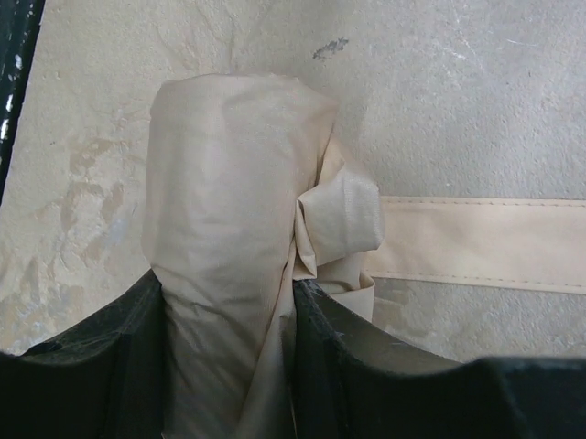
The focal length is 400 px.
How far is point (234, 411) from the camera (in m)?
0.12
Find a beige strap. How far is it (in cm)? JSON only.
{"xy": [527, 244], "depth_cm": 12.8}
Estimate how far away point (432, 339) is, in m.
0.14
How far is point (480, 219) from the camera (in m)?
0.13
